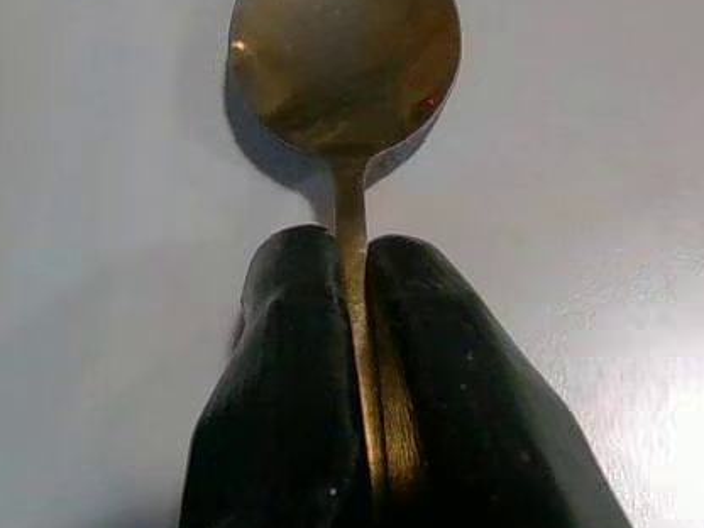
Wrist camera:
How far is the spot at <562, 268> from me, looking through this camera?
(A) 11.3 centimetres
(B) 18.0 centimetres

A

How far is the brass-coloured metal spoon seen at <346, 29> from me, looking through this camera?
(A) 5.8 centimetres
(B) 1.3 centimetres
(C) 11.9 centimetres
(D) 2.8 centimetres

C

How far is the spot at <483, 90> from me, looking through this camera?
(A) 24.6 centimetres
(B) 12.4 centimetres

B

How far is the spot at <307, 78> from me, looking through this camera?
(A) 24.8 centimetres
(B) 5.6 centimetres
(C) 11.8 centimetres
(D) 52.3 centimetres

C

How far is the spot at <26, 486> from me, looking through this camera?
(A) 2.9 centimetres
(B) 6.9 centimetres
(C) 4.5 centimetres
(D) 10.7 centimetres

D

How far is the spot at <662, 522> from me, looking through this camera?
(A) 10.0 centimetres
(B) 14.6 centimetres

A

